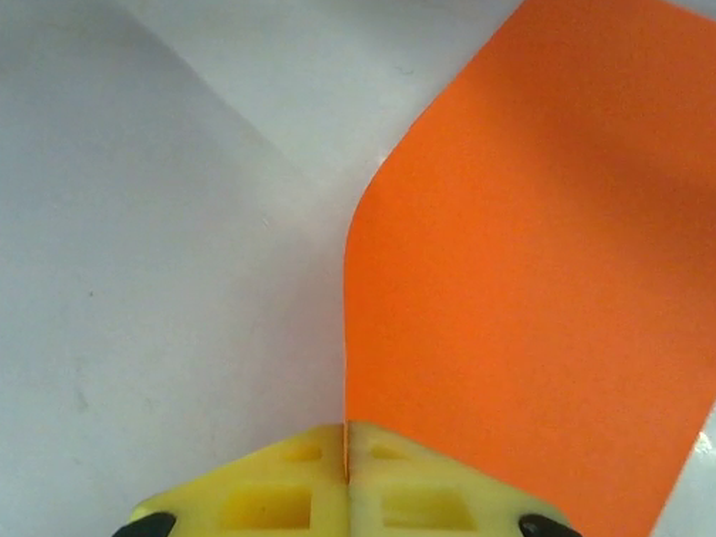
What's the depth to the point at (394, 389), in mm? The camera is 127 millimetres from the point at (394, 389).
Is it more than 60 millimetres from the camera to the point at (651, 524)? yes
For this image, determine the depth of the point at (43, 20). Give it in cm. Estimated at 15.4 centimetres.
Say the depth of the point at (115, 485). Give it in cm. Close to 11.6 centimetres.
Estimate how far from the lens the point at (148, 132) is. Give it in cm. I'd say 14.5 centimetres.
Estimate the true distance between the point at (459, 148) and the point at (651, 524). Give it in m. Looks like 0.100 metres.
